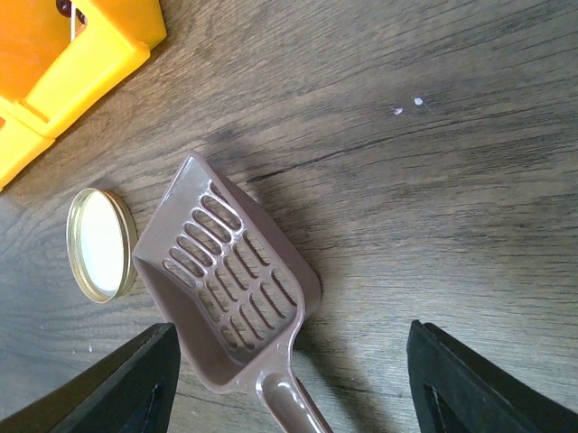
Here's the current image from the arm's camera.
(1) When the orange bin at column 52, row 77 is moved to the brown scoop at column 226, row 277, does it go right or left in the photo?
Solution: right
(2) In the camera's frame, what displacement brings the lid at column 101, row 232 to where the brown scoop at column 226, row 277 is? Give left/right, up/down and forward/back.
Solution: right: 10.8 cm, down: 2.2 cm, back: 7.1 cm
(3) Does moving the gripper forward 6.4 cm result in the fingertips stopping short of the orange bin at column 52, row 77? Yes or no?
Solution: yes
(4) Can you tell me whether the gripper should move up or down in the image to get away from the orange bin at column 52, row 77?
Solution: down
